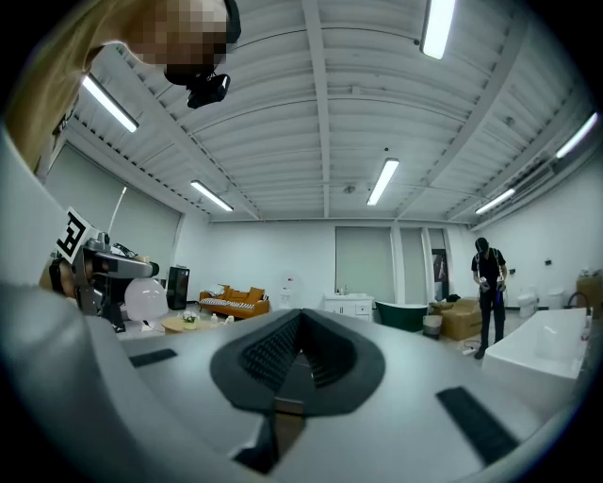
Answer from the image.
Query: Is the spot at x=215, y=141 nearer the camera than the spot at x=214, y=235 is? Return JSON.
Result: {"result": true}
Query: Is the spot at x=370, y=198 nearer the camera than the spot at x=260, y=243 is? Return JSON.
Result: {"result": true}
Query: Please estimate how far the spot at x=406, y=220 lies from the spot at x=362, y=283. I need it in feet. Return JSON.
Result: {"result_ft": 6.9}
